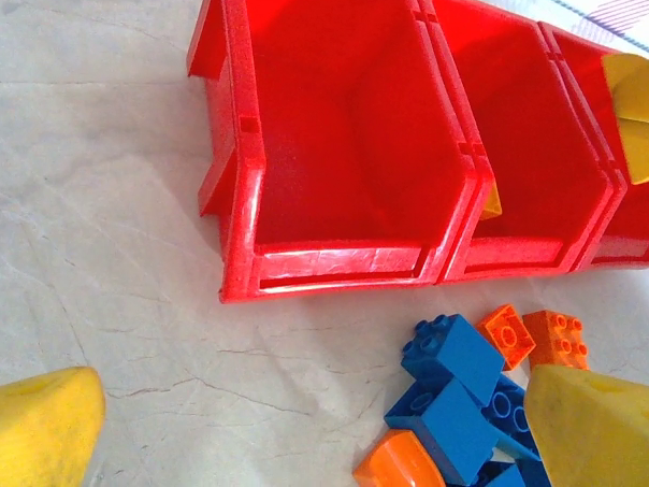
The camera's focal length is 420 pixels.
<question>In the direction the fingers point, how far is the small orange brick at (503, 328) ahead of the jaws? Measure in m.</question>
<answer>0.145 m</answer>
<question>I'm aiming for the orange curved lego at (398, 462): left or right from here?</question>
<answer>right</answer>
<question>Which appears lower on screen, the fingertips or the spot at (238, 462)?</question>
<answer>the spot at (238, 462)</answer>
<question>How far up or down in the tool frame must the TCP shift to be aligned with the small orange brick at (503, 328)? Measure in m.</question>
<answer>0.101 m down</answer>
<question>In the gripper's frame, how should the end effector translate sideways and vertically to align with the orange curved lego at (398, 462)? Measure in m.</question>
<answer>0.042 m right, 0.119 m down</answer>
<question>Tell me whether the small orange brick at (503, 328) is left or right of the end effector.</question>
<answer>right</answer>
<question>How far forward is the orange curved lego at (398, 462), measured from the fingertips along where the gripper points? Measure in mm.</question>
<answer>65 mm</answer>
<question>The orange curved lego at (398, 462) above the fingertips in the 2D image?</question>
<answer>no</answer>
